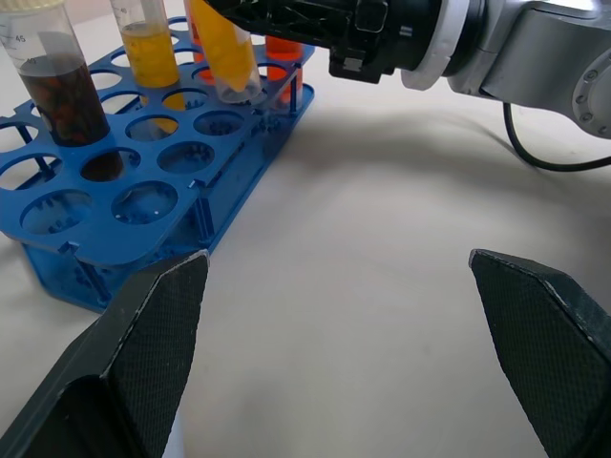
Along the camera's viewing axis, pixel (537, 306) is 7 cm out.
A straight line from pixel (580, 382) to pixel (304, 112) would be 28 cm long.
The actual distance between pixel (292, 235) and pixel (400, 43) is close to 12 cm.
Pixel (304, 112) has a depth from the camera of 31 cm.
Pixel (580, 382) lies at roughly 6 cm from the camera.
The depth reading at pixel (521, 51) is 19 cm.
